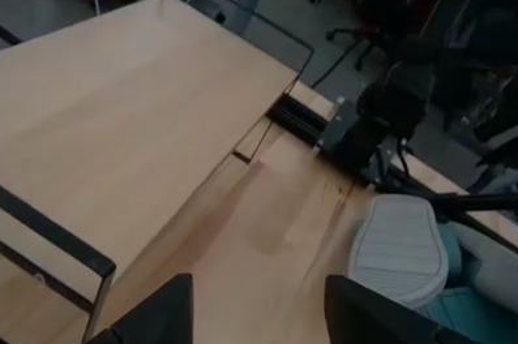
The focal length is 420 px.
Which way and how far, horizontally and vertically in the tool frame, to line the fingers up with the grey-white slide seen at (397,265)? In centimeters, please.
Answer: right: 17.9 cm, then down: 14.2 cm
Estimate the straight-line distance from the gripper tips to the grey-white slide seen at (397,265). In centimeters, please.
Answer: 39.2 cm
